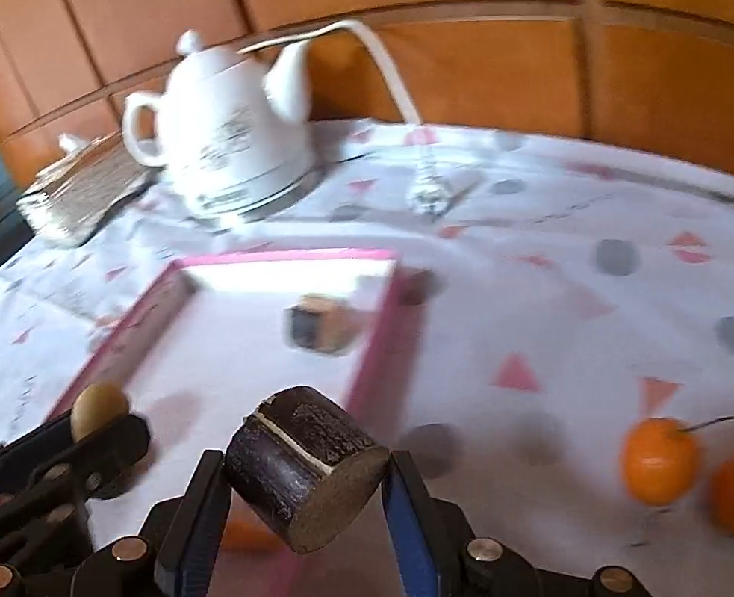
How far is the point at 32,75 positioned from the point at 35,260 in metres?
0.544

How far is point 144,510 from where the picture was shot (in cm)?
20.0

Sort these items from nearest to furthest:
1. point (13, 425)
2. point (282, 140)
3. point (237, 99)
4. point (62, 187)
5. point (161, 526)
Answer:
point (161, 526) < point (13, 425) < point (237, 99) < point (282, 140) < point (62, 187)

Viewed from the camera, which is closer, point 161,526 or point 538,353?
point 161,526

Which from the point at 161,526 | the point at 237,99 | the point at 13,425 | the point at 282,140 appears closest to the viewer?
the point at 161,526

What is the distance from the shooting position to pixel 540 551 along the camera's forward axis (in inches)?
6.33

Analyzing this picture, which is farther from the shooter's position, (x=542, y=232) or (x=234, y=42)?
(x=234, y=42)

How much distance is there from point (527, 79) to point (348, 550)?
16.01 inches

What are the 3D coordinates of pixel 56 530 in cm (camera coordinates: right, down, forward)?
(-7.2, 5.4, 8.0)

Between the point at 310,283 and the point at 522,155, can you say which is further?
the point at 522,155

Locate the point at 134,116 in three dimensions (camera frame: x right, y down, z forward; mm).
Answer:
(-248, -207, 433)

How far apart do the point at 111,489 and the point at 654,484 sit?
0.894 feet

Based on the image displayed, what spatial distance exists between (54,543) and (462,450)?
0.566ft

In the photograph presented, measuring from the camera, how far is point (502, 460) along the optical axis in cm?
19.7

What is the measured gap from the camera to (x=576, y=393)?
0.716 ft

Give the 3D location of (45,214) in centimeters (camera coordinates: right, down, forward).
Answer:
(-41.9, -12.2, 49.4)

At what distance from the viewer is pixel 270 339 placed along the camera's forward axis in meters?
0.286

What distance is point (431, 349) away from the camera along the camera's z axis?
255mm

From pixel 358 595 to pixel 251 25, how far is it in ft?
1.881

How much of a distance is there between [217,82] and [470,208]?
0.814 ft

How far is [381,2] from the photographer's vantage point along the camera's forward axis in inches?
15.35

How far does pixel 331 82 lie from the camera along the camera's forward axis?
481mm

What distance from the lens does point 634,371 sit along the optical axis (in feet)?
0.728
